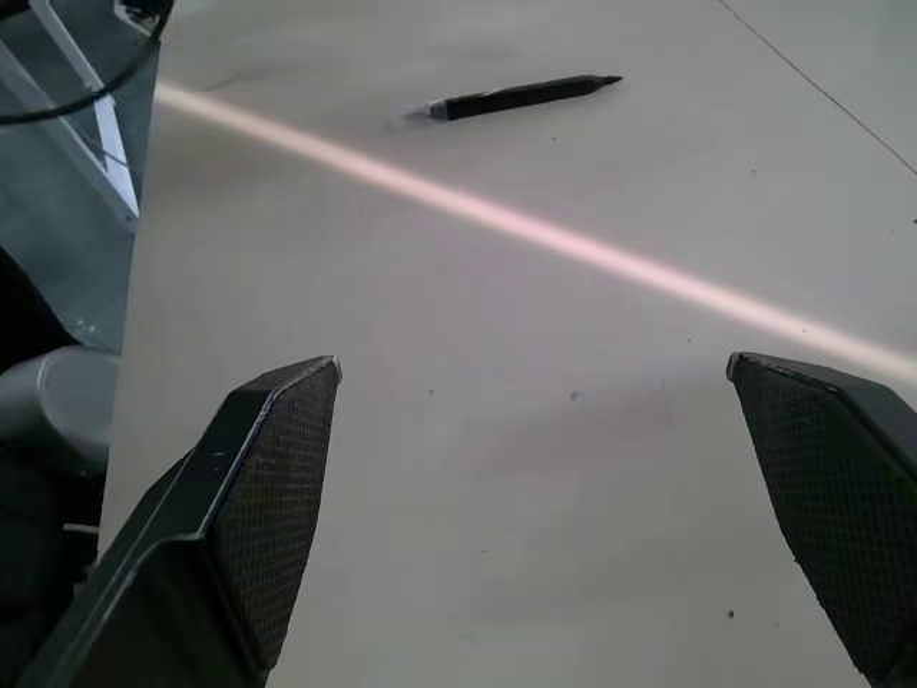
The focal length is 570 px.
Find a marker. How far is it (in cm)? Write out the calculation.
Pixel: (516, 96)
Edge pixels: (404, 117), (620, 79)
Size in the image = sqrt((620 - 404)^2 + (117 - 79)^2) = 219 px
Physical size ≈ 13.4 cm
Depth = focal length * physical size / size in the image = 570 * 13.4 / 219 = 34.9 cm
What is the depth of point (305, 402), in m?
0.086
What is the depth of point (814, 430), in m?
0.077
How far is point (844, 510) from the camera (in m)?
0.071
